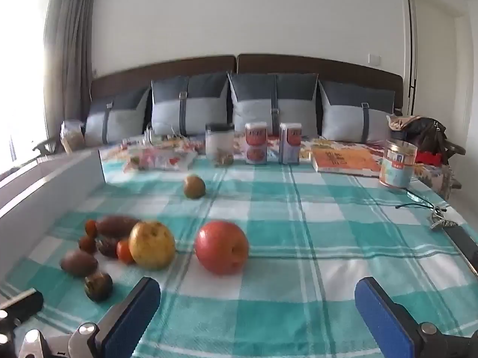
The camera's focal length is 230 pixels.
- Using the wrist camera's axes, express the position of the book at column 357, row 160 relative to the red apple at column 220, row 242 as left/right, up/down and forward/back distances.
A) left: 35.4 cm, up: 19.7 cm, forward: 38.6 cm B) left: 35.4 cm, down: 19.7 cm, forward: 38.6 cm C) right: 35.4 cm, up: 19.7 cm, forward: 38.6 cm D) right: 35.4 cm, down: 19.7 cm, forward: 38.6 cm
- C
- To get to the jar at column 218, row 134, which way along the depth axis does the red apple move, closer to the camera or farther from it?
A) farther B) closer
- A
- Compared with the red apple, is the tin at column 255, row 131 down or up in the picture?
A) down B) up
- B
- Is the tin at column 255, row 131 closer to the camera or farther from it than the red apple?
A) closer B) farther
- B
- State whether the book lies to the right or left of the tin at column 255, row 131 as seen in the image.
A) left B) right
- B
